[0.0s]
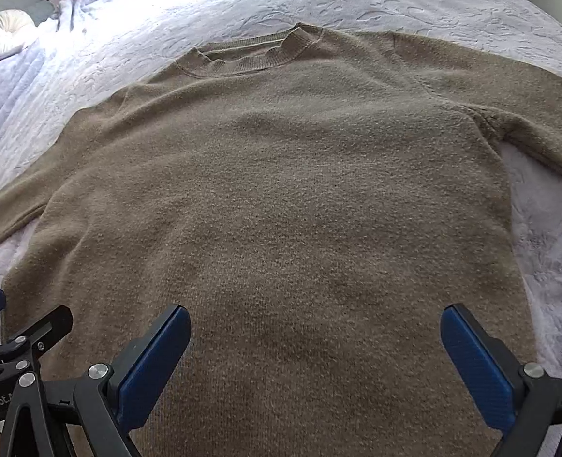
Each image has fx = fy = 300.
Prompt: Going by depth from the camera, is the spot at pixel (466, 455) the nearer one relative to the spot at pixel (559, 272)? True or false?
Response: True.

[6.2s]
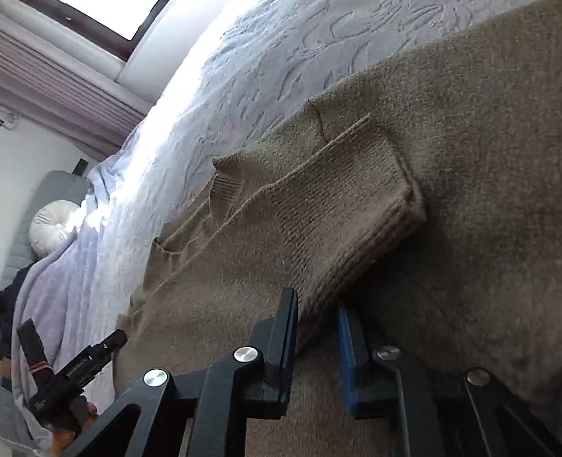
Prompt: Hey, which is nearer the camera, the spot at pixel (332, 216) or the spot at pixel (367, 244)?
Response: spot at pixel (367, 244)

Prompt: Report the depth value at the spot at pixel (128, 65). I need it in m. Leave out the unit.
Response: 1.54

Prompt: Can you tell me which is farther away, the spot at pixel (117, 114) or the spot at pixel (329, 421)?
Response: spot at pixel (117, 114)

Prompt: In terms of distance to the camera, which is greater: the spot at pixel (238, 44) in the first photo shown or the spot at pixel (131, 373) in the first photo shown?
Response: spot at pixel (238, 44) in the first photo shown

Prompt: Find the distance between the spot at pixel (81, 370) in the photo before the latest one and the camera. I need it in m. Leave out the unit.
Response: 0.16

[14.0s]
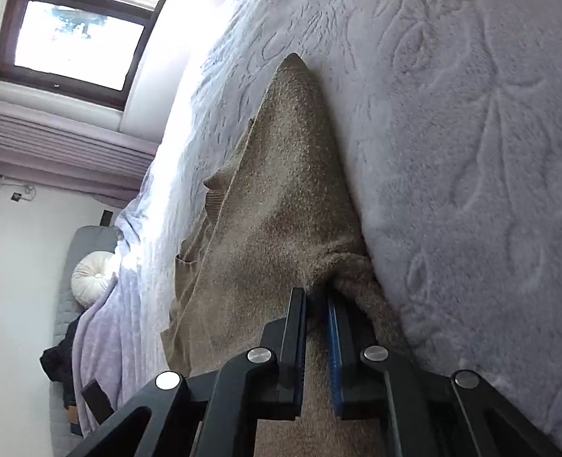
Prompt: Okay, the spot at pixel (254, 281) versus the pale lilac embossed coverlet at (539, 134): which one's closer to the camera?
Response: pale lilac embossed coverlet at (539, 134)

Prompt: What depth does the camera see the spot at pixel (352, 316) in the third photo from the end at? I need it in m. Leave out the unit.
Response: 0.14

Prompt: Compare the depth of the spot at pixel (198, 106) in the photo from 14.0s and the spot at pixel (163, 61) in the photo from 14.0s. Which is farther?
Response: spot at pixel (163, 61) in the photo from 14.0s

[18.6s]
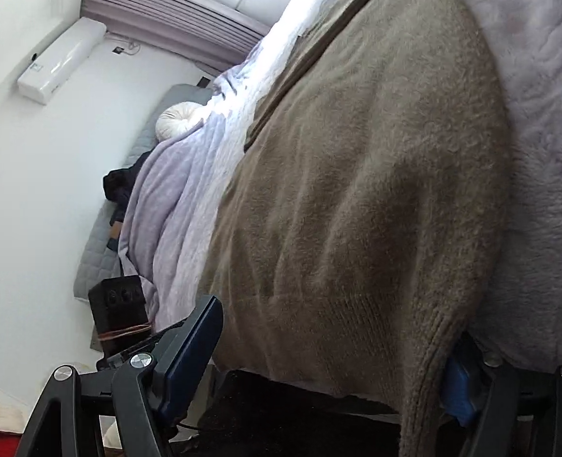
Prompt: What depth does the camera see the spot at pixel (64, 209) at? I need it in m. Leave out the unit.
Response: 1.50

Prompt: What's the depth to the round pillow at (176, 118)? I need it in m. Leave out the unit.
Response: 1.67

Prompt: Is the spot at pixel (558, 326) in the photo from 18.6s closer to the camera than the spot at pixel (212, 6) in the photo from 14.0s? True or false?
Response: True.

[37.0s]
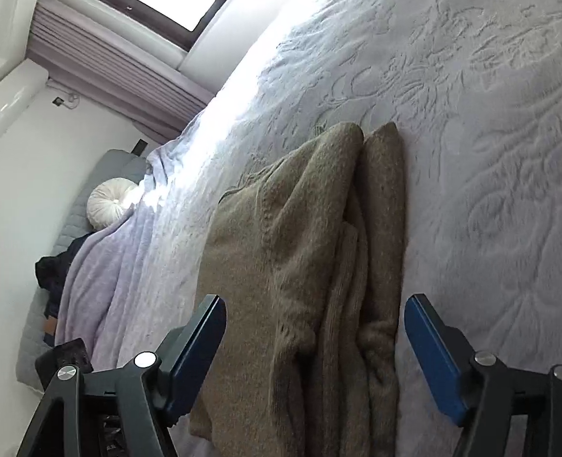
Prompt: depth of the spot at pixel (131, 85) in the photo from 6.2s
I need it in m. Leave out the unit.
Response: 1.65

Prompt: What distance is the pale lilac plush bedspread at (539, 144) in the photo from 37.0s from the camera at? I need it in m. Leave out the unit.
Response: 0.09

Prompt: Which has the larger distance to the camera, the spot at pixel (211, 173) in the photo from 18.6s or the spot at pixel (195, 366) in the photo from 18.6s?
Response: spot at pixel (211, 173) in the photo from 18.6s

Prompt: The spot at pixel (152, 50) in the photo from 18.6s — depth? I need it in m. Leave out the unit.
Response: 2.14

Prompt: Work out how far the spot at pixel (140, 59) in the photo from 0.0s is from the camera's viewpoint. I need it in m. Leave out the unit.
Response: 0.40

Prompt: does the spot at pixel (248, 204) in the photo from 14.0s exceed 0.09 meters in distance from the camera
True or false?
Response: True.

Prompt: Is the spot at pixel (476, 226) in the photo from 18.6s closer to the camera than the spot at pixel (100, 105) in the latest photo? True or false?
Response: True.

